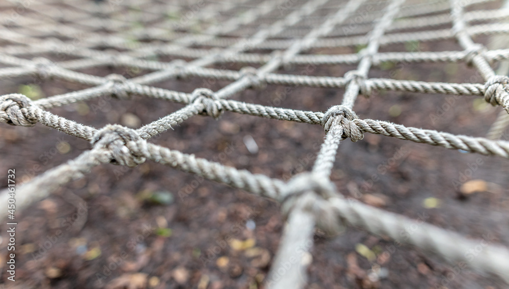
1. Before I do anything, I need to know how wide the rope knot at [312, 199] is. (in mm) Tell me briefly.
Something like 41 mm.
